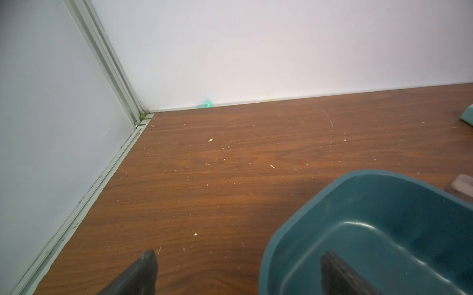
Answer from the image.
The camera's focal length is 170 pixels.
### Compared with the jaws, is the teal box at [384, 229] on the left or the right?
right

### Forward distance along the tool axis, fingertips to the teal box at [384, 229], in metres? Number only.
0.055

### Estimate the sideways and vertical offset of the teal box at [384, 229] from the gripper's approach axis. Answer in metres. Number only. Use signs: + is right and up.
[0.152, -0.055]

